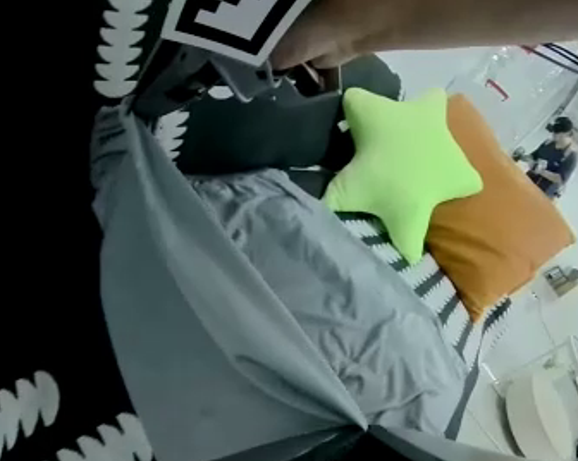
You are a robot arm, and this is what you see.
Query: the depth at the spot at pixel column 368, row 110 in inches?
Result: 19.8 inches
Query: what is distance of the spot at pixel column 332, row 274 to the camera
Measure in inches.
Result: 13.4 inches
Query: What's the depth to the spot at pixel column 528, row 379 in inches?
Result: 28.6 inches
Query: What's the z-distance of the spot at pixel column 224, row 143 from the camera in inches?
Result: 16.0 inches
Query: What is the Euclidean distance between the spot at pixel column 398, row 386 and the spot at pixel column 368, row 110 in inches?
Result: 19.6 inches
Query: From the spot at pixel column 449, row 291, how far is the spot at pixel column 153, row 437 in inches?
Result: 21.7 inches
Query: At what distance from the camera does the spot at pixel column 398, row 386 appear in inches?
Result: 10.0 inches
Query: Tell me the distance from the camera to the spot at pixel column 449, row 291. Measure in inches.
Result: 18.5 inches
